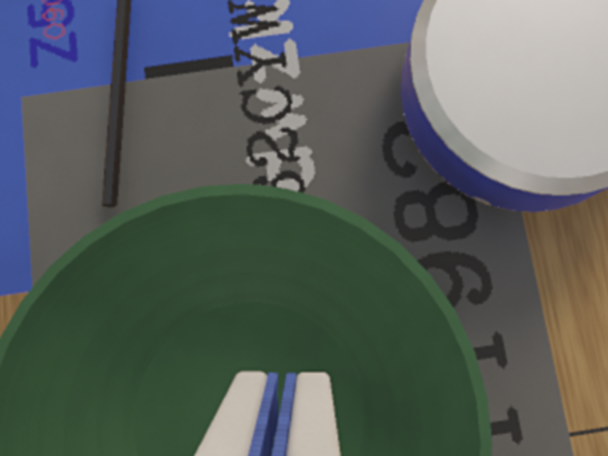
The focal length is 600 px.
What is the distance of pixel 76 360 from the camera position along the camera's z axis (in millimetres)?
181

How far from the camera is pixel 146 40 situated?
8.53 inches

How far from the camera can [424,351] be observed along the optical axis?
0.564 feet

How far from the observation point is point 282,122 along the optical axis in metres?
0.21

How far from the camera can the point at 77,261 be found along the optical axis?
168mm

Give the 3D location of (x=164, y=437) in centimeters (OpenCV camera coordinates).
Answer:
(-4.3, 6.5, 19.0)

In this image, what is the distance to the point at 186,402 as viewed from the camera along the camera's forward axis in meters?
0.19

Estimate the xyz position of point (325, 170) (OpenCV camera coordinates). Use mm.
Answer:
(8, -20, 206)

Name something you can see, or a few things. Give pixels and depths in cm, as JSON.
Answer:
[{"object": "can", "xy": [544, 71], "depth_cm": 17.2}, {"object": "bowl", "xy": [170, 356], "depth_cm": 19.4}]

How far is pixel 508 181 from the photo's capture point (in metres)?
0.17

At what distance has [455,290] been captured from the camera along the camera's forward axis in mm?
197
